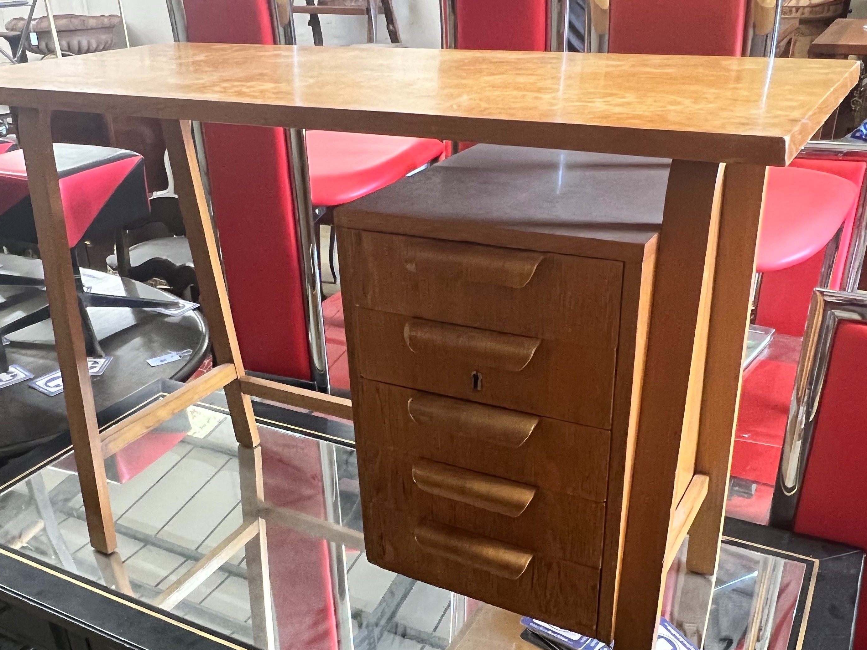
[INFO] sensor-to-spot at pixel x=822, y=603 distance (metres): 1.92
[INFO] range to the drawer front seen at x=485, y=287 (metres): 1.49
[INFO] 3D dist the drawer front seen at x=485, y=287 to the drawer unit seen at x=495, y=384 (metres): 0.12
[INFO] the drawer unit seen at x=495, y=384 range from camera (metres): 1.55
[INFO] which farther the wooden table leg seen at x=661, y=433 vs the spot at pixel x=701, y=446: spot at pixel x=701, y=446
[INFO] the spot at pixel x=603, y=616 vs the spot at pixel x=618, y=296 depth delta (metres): 0.22
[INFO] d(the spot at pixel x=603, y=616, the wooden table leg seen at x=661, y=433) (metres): 0.28
